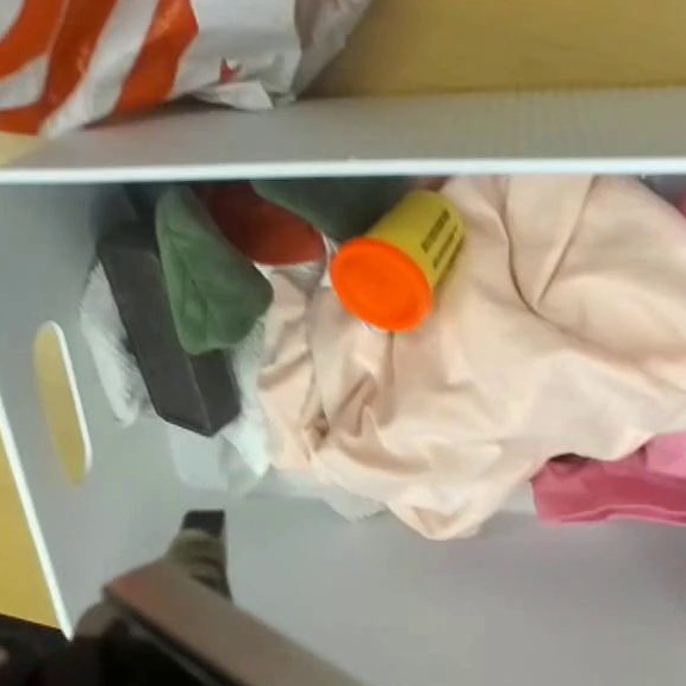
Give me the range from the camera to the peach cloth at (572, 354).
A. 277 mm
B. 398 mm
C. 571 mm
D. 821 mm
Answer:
B
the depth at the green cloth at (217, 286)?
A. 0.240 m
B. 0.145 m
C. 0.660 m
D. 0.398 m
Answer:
D
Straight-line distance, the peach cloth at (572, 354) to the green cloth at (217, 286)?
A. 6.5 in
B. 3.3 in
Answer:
A
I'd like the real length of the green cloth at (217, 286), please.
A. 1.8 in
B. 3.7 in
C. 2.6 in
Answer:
C
